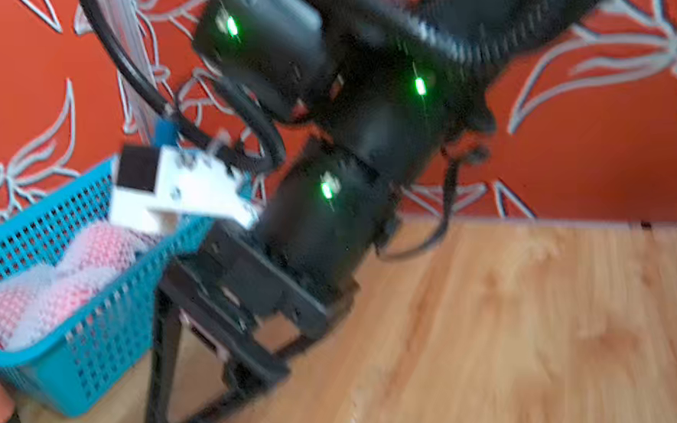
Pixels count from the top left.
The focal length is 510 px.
- the point at (16, 344) distance from viewpoint (centimetres): 42
- range to the point at (541, 279) (centimetres): 51
- depth difference (the point at (486, 362) farther than the point at (339, 198)) (centimetres): 22
- point-to-point distance the point at (437, 65)–the point at (339, 198) (centimetres): 6
